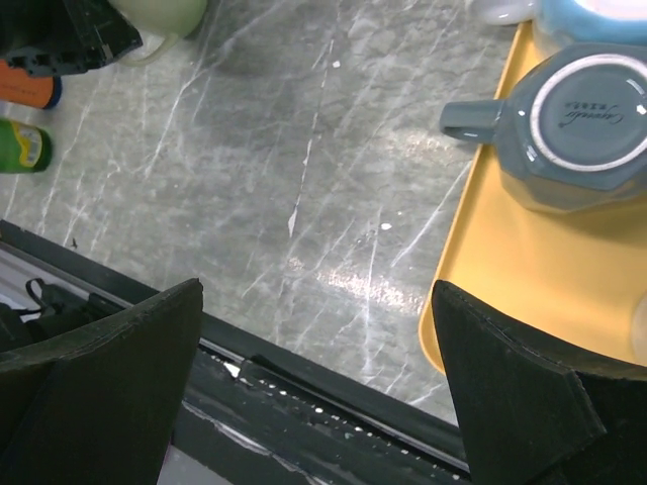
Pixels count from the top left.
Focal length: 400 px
In a top-bottom mirrored copy of this photo, which side shows the yellow tray at (x=505, y=253), left or right? right
Turning the picture 90 degrees anticlockwise into portrait, which half would hold the yellow tray at (x=505, y=253), the top or bottom? top
For the upside-down grey-blue mug to be deleted by the crop, which half of the frame should be trimmed off, right or left? right
Pushing the upside-down grey-blue mug from its right side in the image, would it travel toward the middle or the edge of the photo? the middle
